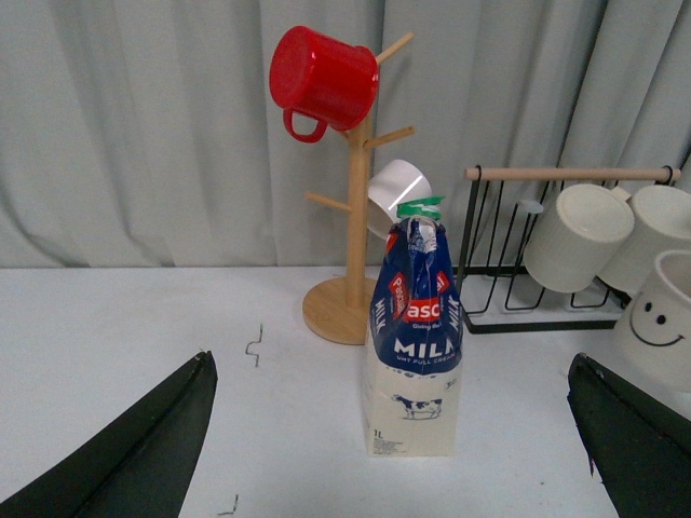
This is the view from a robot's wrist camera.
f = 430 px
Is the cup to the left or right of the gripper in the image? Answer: Left
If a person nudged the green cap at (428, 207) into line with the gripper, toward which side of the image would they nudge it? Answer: Left
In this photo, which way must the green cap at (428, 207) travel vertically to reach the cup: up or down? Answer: Up
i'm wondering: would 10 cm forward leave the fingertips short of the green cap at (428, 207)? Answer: Yes
